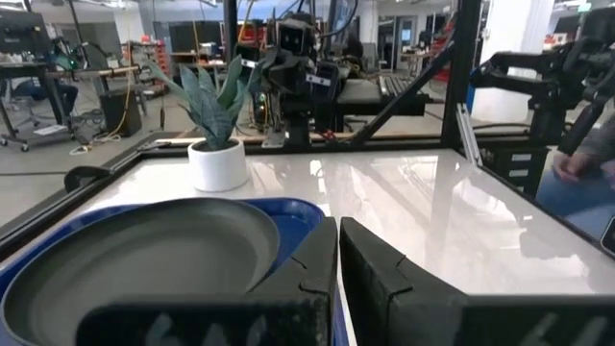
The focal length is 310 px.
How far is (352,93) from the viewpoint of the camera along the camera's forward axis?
3.888ft

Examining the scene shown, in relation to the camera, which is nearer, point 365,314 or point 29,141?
point 365,314

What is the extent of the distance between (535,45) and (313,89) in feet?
13.233

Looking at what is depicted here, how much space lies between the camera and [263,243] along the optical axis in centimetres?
37.1

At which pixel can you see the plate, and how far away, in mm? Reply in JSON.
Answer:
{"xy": [135, 255], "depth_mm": 378}

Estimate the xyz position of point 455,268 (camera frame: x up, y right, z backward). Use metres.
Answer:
(-0.107, 0.167, -0.358)

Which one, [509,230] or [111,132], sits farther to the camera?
[111,132]

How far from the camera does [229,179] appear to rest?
563 mm

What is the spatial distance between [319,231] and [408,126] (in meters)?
0.870

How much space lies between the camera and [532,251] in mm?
382

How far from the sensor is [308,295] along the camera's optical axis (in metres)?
0.057

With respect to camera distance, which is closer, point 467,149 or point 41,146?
point 467,149

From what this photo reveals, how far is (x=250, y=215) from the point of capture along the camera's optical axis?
414 mm

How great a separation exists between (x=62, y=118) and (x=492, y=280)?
534.2 centimetres

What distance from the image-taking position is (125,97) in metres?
4.365

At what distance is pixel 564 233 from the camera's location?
16.31 inches

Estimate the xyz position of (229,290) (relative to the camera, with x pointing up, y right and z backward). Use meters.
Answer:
(-0.117, -0.083, -0.318)

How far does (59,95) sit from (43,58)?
481 millimetres
